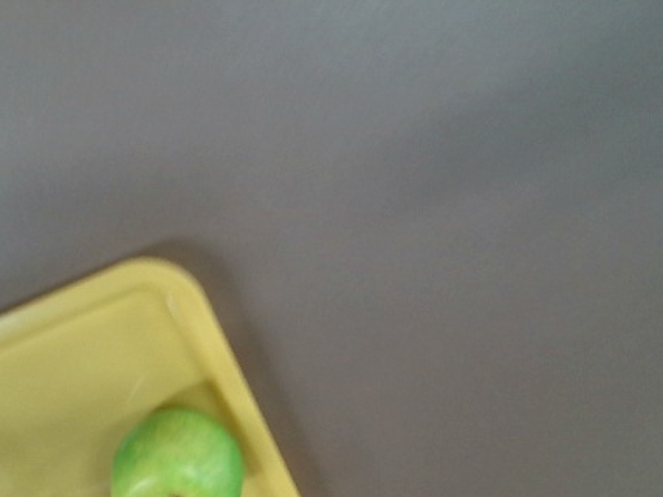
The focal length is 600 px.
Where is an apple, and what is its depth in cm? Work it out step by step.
Pixel: (177, 473)
Opposite edges: (115, 454), (241, 496)
Size in the image = √((241 - 115)² + (496 - 454)²) = 133 px
True size ≈ 7.9 cm
Depth = focal length · true size / size in the image = 600 · 7.9 / 133 = 35.6 cm
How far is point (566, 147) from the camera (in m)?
0.361
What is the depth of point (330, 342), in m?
0.396
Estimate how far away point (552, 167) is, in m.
0.365
